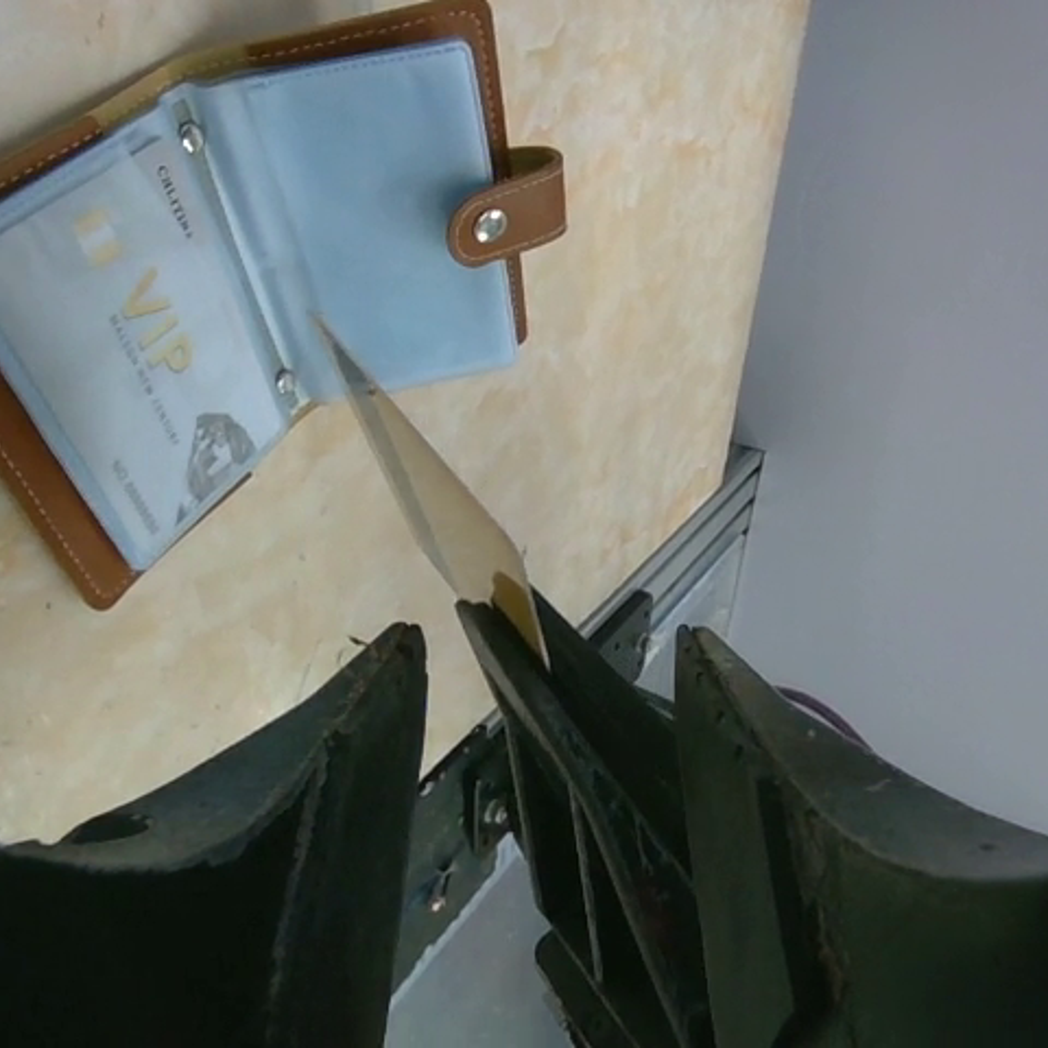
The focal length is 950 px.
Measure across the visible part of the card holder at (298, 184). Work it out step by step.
Physical size ≈ 9.9 cm
Opposite edges: (135, 83), (327, 400)
Size in pixels = sqrt((327 - 135)^2 + (400 - 83)^2) = 371 px
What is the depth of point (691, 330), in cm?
55.0
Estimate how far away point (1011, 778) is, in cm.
78.6
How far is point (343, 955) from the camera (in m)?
0.088
